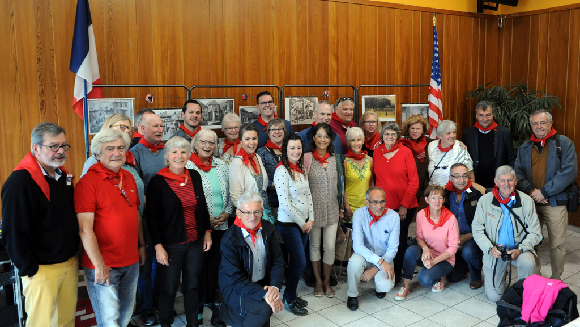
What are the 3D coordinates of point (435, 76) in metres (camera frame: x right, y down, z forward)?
(2.30, -1.37, 7.07)

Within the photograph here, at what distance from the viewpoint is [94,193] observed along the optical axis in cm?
293

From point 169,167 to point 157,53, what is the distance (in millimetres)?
2314

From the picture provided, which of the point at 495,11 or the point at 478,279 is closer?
the point at 478,279

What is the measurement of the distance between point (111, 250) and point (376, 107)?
4883 mm

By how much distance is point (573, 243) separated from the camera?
620cm

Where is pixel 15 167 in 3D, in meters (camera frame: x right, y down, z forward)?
(-2.86, 0.04, 4.65)

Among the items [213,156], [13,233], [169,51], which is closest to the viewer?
[13,233]

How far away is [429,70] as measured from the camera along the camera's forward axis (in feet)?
24.7

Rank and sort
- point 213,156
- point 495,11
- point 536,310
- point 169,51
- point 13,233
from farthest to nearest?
point 495,11
point 169,51
point 213,156
point 536,310
point 13,233

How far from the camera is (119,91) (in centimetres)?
511

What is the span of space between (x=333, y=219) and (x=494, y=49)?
5.63 m

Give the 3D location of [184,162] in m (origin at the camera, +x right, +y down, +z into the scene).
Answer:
(-0.82, -0.01, 3.46)

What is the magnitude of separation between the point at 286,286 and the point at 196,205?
4.12ft

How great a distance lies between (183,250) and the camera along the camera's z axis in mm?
3504

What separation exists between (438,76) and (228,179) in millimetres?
4466

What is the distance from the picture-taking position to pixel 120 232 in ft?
9.97

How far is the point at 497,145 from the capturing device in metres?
5.35

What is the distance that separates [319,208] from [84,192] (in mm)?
2141

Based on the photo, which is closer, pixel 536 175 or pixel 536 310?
pixel 536 310

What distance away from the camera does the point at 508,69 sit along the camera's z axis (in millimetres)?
7996

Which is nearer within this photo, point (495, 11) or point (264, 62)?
point (264, 62)

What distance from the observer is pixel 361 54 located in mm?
6871
